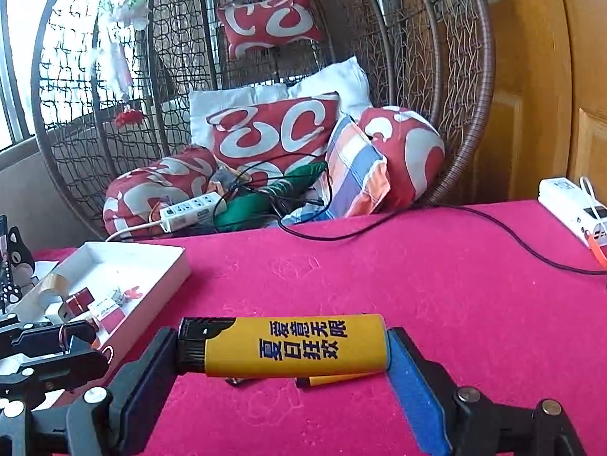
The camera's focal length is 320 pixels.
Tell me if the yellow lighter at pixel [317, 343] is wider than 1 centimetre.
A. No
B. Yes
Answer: B.
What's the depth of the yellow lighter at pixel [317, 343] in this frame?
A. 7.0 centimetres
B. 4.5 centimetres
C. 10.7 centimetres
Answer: C.
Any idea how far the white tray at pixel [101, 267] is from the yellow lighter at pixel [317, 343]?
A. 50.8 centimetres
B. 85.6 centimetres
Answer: A.
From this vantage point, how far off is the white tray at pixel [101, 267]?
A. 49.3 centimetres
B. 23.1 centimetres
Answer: A.
